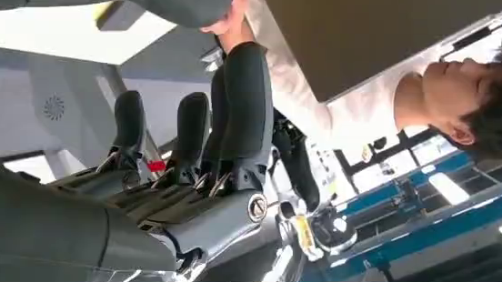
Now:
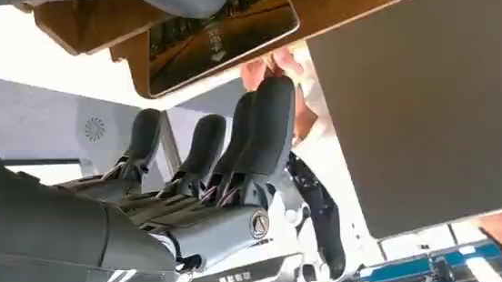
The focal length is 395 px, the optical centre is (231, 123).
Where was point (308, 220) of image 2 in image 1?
[279, 162]
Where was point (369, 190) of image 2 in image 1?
[313, 65]
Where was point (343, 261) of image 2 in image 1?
[317, 194]
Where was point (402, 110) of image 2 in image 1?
out of view
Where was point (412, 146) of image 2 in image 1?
[342, 23]
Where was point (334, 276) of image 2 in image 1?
[310, 208]
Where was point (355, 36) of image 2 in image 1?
out of view
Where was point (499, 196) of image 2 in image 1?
[414, 45]
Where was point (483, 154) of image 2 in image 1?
[398, 16]
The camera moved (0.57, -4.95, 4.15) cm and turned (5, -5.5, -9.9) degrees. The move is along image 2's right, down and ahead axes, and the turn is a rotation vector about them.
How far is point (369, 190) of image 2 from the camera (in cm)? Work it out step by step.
In image 1: (313, 65)
Lens distortion: small
With the camera's turn undone = (313, 65) rotated by (-5, 5.5, 9.9) degrees = (359, 117)
Disparity in y = 117 − 190 = -73 px
Pixels from centre = 117 − 123 = -6 px
Depth = (focal length × move down − pixels from centre × move ahead) ÷ disparity = (395 × (-4.95) − (-6) × 4.15) ÷ (-73) = (-1955.25 − (-24.9)) ÷ (-73) = -1930.35 ÷ (-73) = 26.4 cm
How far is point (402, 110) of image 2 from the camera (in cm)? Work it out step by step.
In image 1: out of view, so can't triangulate
Depth ≈ 27.6 cm
